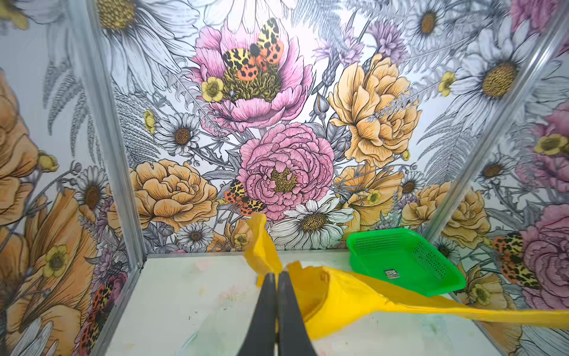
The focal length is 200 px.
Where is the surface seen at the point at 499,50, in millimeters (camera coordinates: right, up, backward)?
(665, 336, -596)

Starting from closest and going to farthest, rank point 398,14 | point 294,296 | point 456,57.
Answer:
point 294,296, point 398,14, point 456,57

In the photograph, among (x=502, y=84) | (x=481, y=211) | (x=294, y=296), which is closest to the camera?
(x=294, y=296)

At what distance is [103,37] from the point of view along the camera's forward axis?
0.444 m

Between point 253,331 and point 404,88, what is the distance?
28.84 inches

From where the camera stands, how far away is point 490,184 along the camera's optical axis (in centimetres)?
71.4

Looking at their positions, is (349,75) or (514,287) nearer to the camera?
(349,75)

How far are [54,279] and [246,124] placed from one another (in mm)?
517

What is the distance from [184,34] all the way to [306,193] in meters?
0.559

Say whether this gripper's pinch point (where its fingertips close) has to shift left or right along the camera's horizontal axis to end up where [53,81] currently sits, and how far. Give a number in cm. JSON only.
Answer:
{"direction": "left", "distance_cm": 41.3}

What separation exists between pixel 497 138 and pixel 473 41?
0.342 metres

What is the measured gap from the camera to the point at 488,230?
715mm

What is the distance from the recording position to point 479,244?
743 mm

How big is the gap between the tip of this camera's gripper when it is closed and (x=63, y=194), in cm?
53.1

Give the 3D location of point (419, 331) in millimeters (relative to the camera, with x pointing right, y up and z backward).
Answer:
(448, -469, -627)

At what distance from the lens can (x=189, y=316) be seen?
1.859 ft

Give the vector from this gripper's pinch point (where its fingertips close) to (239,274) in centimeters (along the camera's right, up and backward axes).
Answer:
(-13.0, -28.6, -60.7)

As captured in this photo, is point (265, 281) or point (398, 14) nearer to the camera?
point (265, 281)

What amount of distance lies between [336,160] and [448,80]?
40.5 cm

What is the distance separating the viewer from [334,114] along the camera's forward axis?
2.014 ft

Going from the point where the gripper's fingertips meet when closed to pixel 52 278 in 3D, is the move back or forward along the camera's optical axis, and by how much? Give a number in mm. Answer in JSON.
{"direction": "forward", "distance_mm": 294}

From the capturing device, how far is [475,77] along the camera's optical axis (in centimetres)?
62.4

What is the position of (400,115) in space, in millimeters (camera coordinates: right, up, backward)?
(401, 171, -647)

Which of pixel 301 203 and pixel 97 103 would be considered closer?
pixel 97 103

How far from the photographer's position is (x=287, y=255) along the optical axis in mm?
803

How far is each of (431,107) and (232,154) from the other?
0.659 meters

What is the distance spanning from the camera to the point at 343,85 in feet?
1.900
